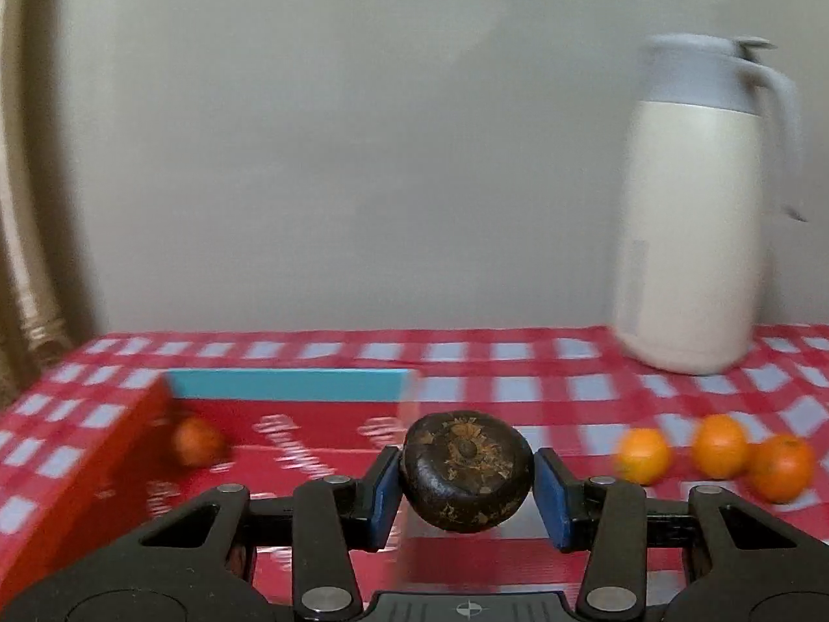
Suppose someone mistakenly exchanged the positions of the dark brown fruit at [466, 467] and the orange at [195, 441]. Would the orange at [195, 441] end up on the right or left of the dark brown fruit at [466, 467] from this camera's view? Return JSON.
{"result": "right"}
In a re-render with exponential distance fog, which would show weaker contrast, the orange at [195, 441] or the dark brown fruit at [466, 467]? Return JSON.
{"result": "the orange"}
Name the side of the orange at [195, 441] where the dark brown fruit at [466, 467] isn't, right or left. Return JSON.
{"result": "left"}
Which border of the image, right or left, is farther from the red box at [116, 484]? Return JSON.
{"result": "right"}
